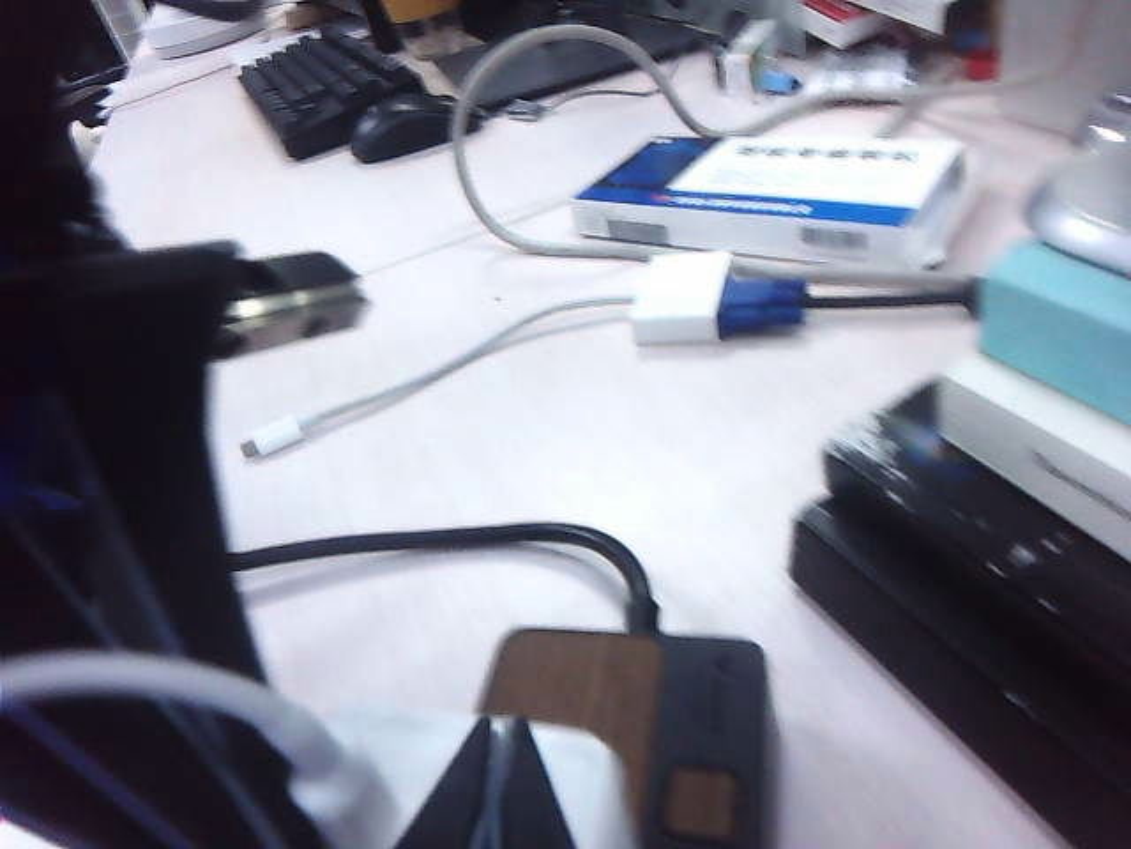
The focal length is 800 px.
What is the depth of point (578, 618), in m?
0.255
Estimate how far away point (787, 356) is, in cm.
34.1
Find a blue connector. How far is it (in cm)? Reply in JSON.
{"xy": [751, 305], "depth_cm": 35.5}
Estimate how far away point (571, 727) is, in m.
0.189
